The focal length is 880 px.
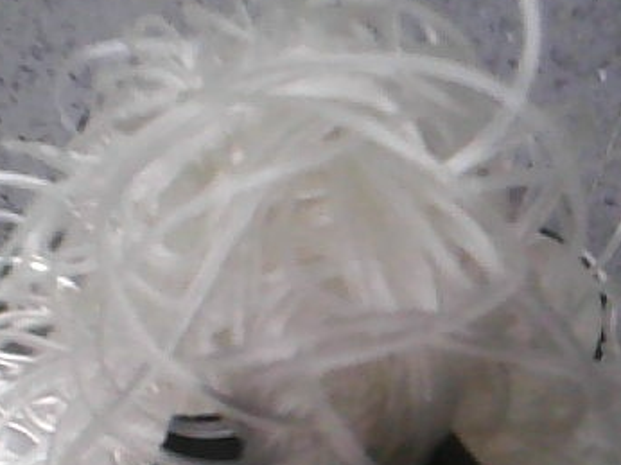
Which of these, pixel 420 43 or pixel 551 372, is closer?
pixel 551 372

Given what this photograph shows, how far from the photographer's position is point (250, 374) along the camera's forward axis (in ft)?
0.35

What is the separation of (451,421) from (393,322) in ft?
0.05

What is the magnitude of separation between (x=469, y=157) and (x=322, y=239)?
0.02 meters

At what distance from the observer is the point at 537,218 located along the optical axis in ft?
0.81

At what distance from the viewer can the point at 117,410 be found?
125 mm

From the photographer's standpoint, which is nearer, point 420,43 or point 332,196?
point 332,196

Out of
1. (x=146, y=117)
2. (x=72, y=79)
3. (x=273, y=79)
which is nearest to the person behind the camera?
(x=273, y=79)

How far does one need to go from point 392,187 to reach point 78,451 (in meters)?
0.07

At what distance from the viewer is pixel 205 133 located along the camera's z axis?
0.445 feet

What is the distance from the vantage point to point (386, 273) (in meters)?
0.12

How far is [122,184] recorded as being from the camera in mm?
140

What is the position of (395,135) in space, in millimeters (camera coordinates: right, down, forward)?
(12, -13, 122)

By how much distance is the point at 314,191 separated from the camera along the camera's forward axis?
121 mm

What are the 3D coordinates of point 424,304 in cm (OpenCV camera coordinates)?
(1.4, 0.9, 11.2)

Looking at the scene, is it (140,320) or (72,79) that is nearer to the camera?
(140,320)

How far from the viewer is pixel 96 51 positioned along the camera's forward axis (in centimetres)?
26.0

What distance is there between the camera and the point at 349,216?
0.12m

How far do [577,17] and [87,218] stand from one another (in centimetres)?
18.5

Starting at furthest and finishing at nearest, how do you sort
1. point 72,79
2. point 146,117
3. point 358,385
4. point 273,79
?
point 72,79 → point 146,117 → point 273,79 → point 358,385

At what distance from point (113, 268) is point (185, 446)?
0.04 meters

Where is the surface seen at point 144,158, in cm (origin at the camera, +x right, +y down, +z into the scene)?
(-2.7, -1.2, 14.0)

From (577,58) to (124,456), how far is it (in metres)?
0.20
